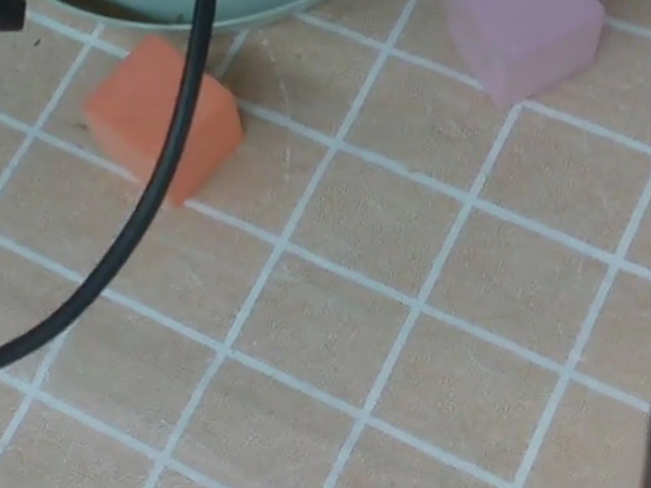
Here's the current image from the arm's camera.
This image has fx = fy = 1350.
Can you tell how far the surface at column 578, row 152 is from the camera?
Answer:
447 millimeters
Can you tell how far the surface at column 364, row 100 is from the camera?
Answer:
459 millimeters
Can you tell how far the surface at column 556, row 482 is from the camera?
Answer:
405 millimeters
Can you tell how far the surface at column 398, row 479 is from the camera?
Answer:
408 millimeters
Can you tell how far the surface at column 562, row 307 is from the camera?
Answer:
427 millimeters
